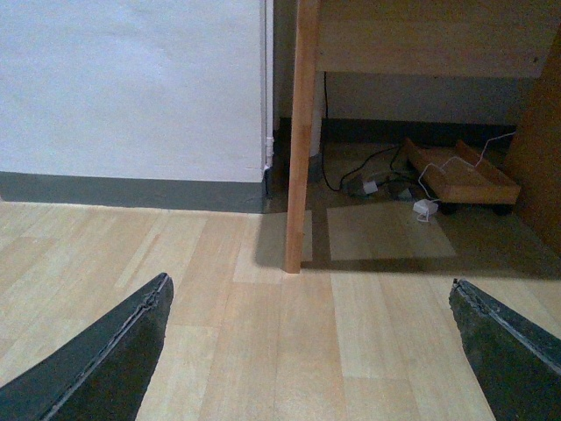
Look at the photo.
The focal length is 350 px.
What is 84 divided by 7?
84 divided by 7 is 12.
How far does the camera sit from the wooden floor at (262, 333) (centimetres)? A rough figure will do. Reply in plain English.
The distance between the camera and the wooden floor at (262, 333) comes out to 74 cm.
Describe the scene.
The view shows a pale wood-look floor with a white wall and a grey baseboard behind it. A wooden leg or panel edge stands near the middle, and under the wooden furniture on the right there are cables and a low brown wooden item. Two dark gripper fingers reach in from the lower corners.
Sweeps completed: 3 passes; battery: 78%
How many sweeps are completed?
3 passes have been completed.
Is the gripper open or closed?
The gripper is open, with its two dark fingers wide apart.
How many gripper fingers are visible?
Two gripper fingers are visible, one on each side.
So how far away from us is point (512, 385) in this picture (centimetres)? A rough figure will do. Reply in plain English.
In camera coordinates, point (512, 385) has a depth of 8 cm.
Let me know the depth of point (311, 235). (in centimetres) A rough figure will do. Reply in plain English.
From the lens, point (311, 235) is about 103 cm away.
